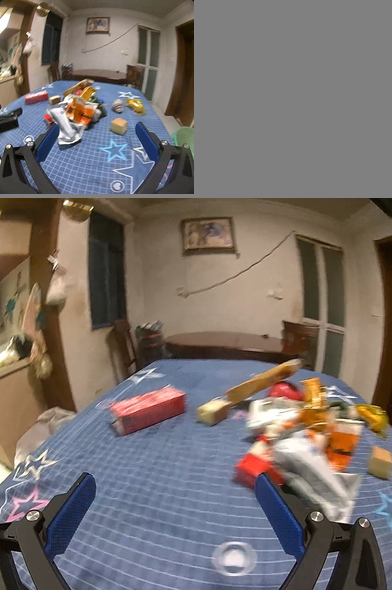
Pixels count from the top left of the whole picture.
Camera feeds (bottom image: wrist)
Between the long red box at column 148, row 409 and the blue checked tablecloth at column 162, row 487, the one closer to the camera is the blue checked tablecloth.
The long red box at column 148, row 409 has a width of 6 cm.
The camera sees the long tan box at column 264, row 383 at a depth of 33 cm.
